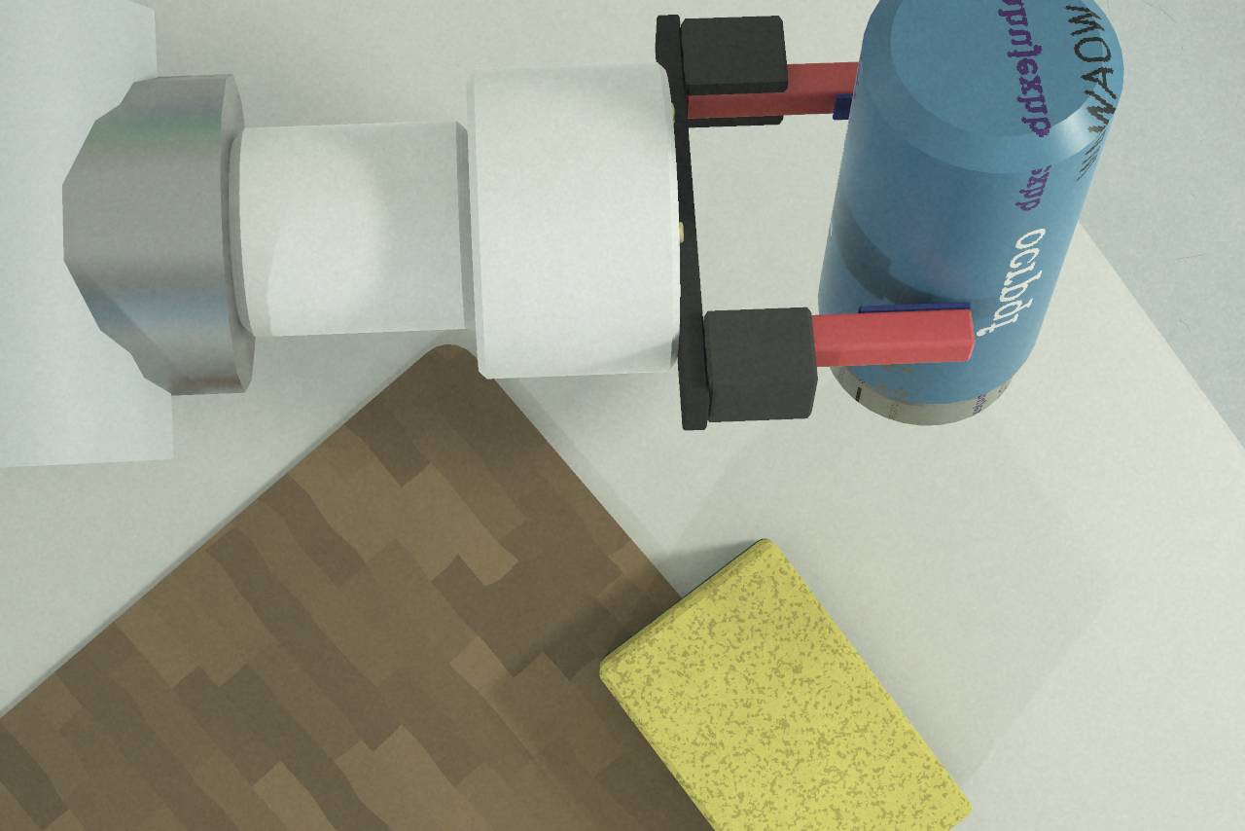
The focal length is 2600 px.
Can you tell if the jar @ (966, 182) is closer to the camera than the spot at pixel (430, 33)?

yep

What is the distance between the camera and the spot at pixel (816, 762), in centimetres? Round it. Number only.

78

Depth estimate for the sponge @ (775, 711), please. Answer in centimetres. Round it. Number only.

78

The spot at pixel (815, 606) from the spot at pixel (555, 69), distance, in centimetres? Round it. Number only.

21

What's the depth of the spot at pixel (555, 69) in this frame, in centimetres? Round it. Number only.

64

